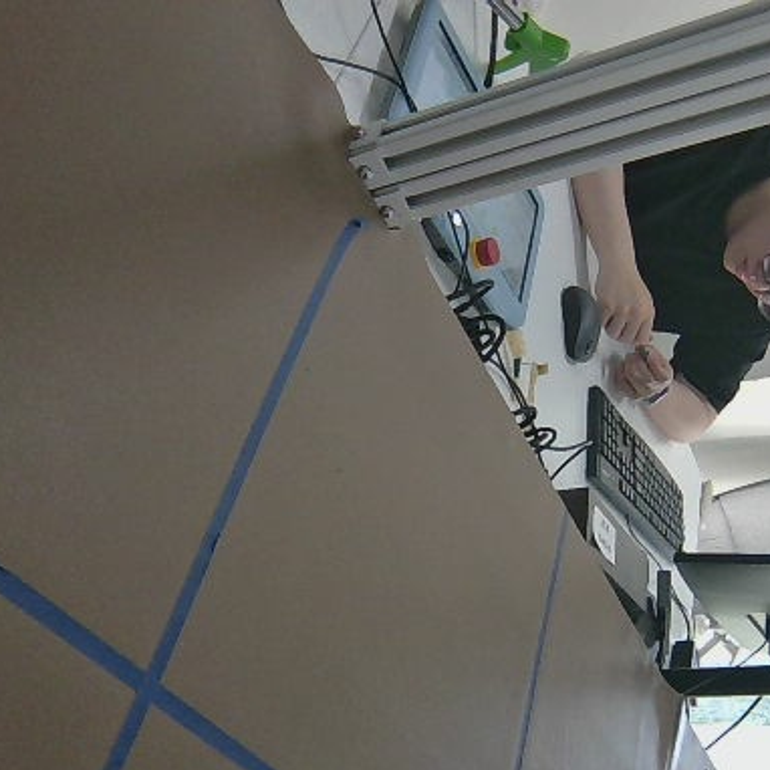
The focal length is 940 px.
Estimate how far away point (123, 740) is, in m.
0.414
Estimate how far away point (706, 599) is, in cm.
122.1
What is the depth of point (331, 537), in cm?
57.1
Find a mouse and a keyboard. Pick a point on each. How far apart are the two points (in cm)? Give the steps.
Mouse: pixel (583, 321), depth ≈ 126.7 cm
Keyboard: pixel (623, 464), depth ≈ 138.7 cm
Offset in the image plane ≈ 20.6 cm
Depth offset = 138.7 − 126.7 = 12.0 cm
Total distance = √(offset in the image plane² + depth offset²) = √(20.6² + 12.0²) = 23.8 cm
